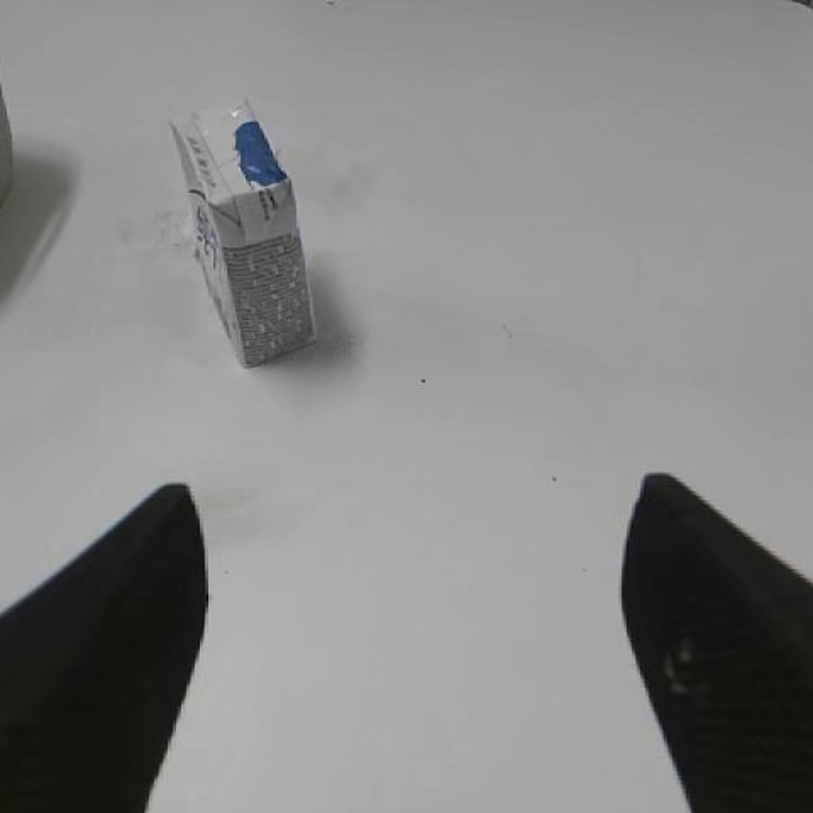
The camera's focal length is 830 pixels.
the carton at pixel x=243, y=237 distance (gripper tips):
24.4 centimeters
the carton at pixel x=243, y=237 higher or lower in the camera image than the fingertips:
higher
